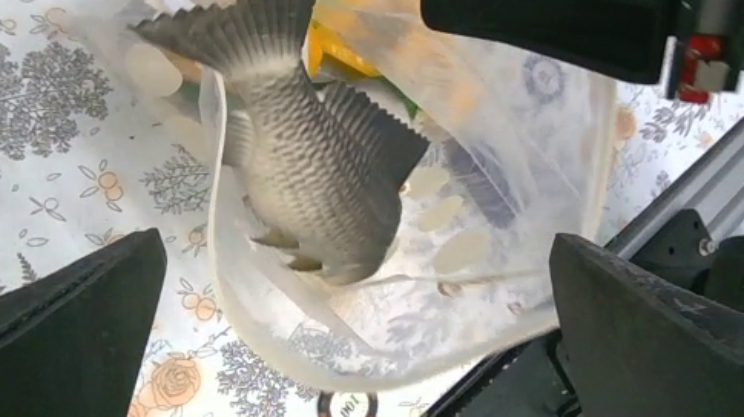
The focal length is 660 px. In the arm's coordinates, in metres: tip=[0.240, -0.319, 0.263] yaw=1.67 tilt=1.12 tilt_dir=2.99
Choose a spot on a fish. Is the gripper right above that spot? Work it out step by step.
Fish: pixel (321, 151)
Where the gripper would land: (155, 271)
Error right in the picture: about 0.026 m
Error up in the picture: about 0.041 m
Picture right, in the arm's axes = (cos(yaw), sin(yaw)) = (cos(1.67), sin(1.67)) = (-0.099, 0.995)
Picture up, in the arm's axes = (-sin(yaw), cos(yaw)) = (-0.995, -0.099)
Move = error right * picture right + error up * picture up = 0.026 * (-0.099, 0.995) + 0.041 * (-0.995, -0.099) = (-0.043, 0.022) m
Target = tip + move = (0.240, -0.319) + (-0.043, 0.022) = (0.197, -0.297) m
Distance to move = sqrt((-0.043)^2 + 0.022^2) = 0.048 m
Lined up (within 0.02 m)? 0.048 >= 0.02, so no
